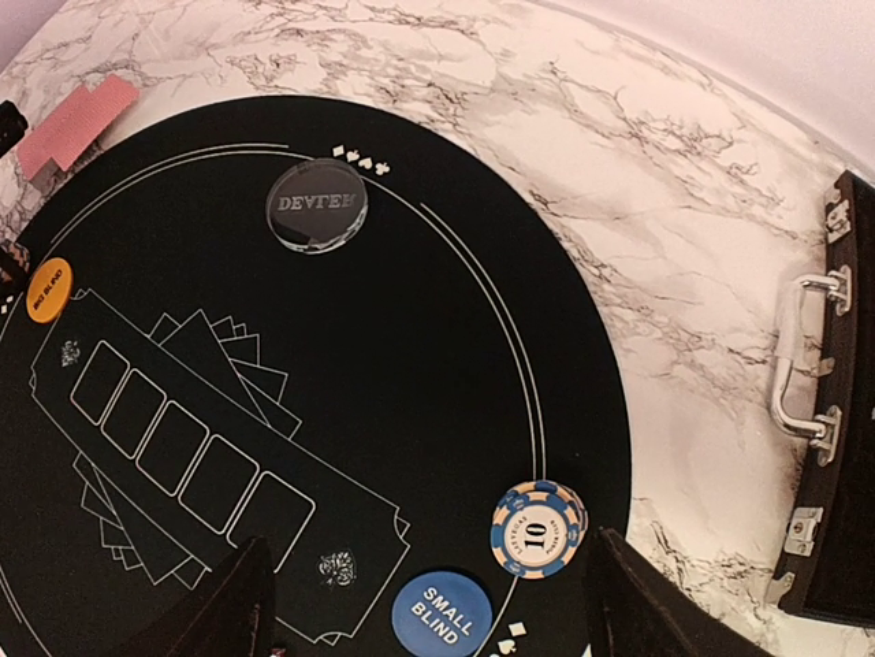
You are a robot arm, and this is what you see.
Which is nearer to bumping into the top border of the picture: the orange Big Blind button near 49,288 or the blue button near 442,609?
The orange Big Blind button.
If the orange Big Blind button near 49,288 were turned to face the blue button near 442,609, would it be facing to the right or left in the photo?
Right.
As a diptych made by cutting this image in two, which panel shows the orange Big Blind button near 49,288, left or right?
Left.
